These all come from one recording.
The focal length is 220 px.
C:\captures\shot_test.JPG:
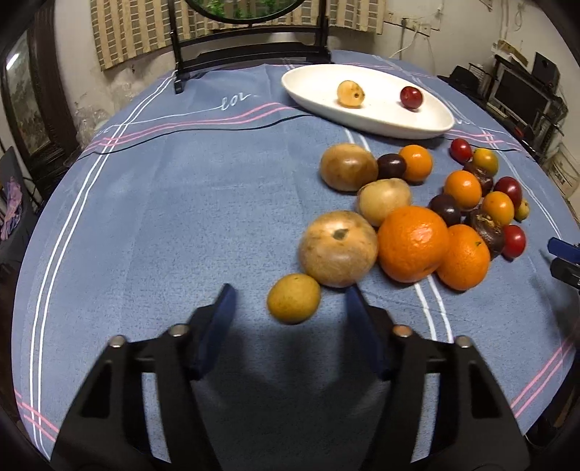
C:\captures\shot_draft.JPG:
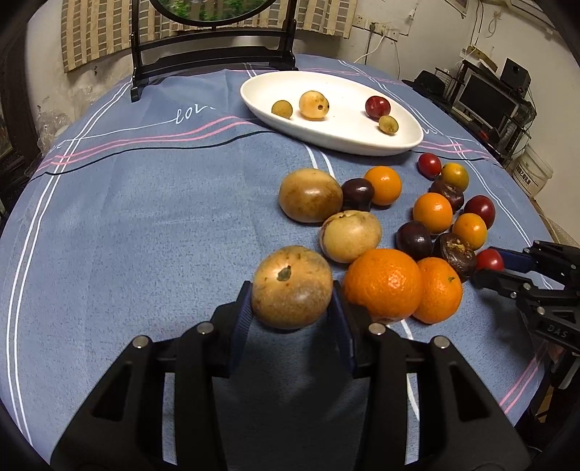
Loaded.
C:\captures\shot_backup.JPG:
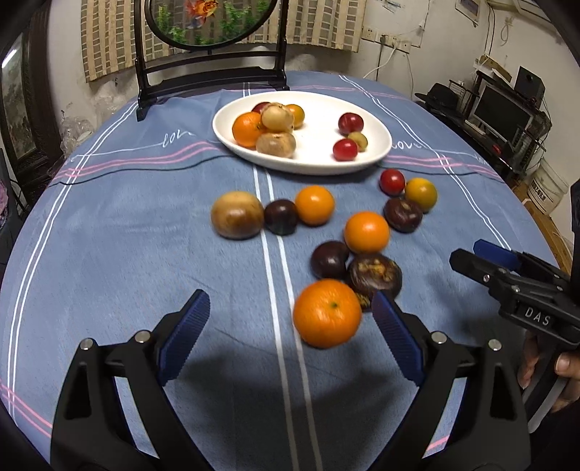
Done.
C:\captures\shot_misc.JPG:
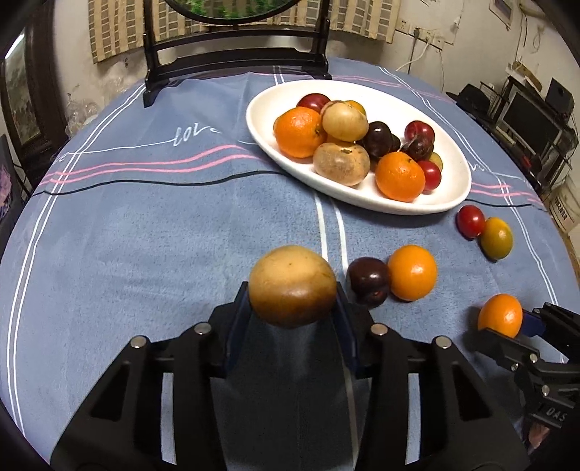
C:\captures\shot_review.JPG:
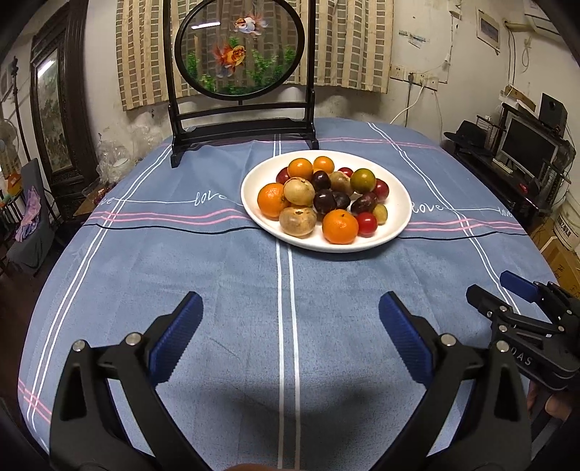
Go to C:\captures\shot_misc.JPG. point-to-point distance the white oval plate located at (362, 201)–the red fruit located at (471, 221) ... 12.0 centimeters
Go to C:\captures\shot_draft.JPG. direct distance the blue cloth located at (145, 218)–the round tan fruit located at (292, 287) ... 12.5 centimeters
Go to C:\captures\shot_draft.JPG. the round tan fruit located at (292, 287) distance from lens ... 9.9 centimeters
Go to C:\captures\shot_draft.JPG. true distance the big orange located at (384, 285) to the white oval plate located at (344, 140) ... 13.9 centimeters
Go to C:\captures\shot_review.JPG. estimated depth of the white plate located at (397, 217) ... 29.3 centimeters
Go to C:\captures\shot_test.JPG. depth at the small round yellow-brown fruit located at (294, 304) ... 10.0 centimeters
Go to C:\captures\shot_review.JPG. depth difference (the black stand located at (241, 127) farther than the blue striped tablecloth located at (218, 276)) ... 26.6 centimeters
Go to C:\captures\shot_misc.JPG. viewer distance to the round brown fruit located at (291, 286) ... 9.8 centimeters
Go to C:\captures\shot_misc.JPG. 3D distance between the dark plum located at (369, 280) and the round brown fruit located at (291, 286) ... 4.4 centimeters
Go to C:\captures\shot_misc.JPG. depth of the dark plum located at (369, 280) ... 11.1 centimeters
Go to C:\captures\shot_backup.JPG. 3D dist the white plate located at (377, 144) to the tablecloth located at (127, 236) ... 33.1 centimeters
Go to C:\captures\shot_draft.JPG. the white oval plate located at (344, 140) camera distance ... 18.5 centimeters
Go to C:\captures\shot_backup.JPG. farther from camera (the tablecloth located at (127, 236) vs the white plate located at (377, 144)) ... the white plate
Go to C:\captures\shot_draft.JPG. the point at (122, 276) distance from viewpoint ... 11.5 centimeters
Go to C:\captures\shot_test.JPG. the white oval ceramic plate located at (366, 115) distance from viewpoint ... 18.7 centimeters
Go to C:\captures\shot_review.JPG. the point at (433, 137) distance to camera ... 112.4 centimeters
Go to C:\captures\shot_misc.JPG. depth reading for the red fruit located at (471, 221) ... 15.5 centimeters
